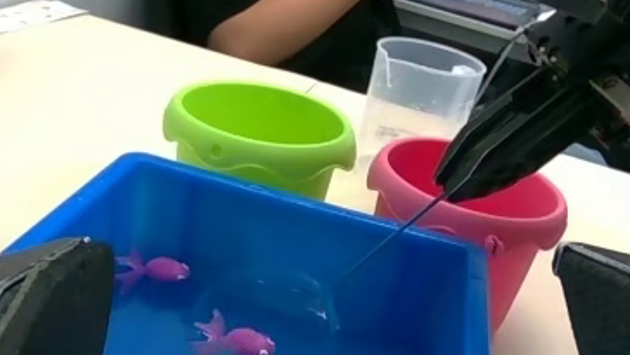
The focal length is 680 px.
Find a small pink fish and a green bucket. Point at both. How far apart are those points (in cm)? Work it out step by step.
Small pink fish: pixel (243, 342), depth ≈ 33.2 cm
Green bucket: pixel (251, 151), depth ≈ 38.0 cm
Gap across the image ≈ 9.8 cm
Depth gap = 38.0 - 33.2 = 4.8 cm
Straight-line distance = √(gap across the image² + depth gap²) = √(9.8² + 4.8²) = 10.9 cm
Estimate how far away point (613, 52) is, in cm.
26.3
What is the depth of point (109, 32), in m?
0.858
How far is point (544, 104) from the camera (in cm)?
29.5
